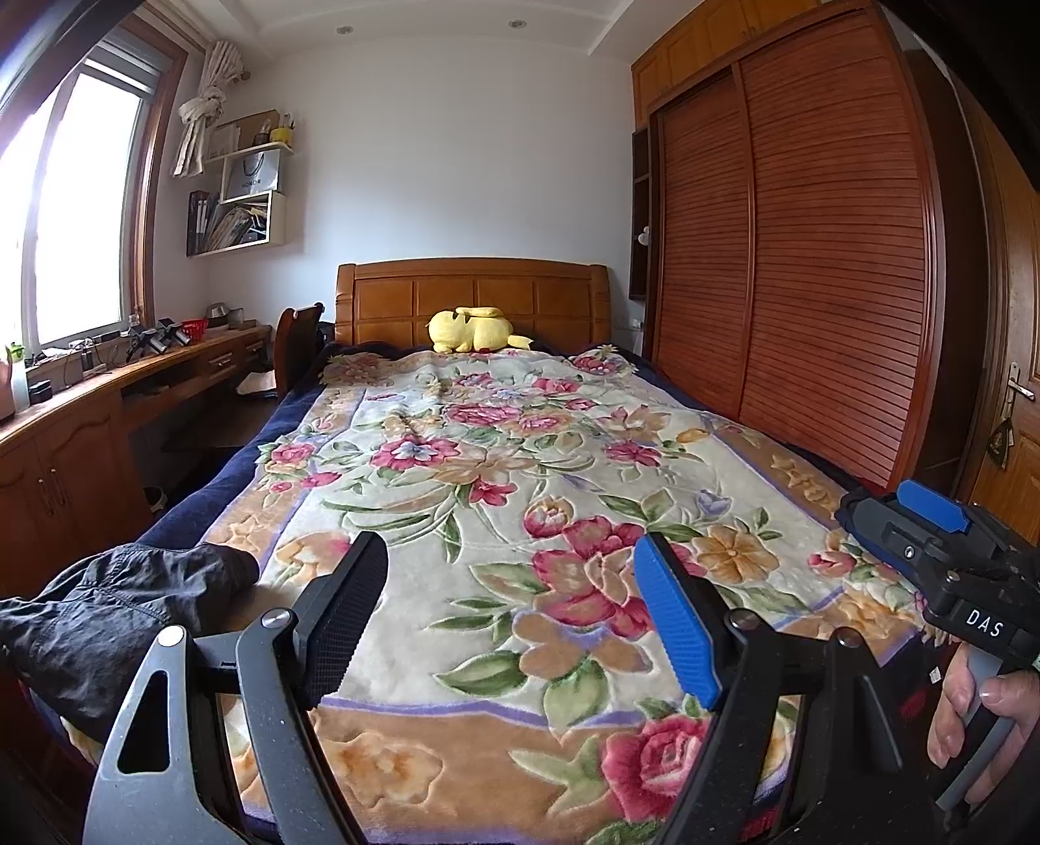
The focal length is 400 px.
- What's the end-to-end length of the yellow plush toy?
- 36 centimetres
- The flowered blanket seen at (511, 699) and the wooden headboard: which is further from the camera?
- the wooden headboard
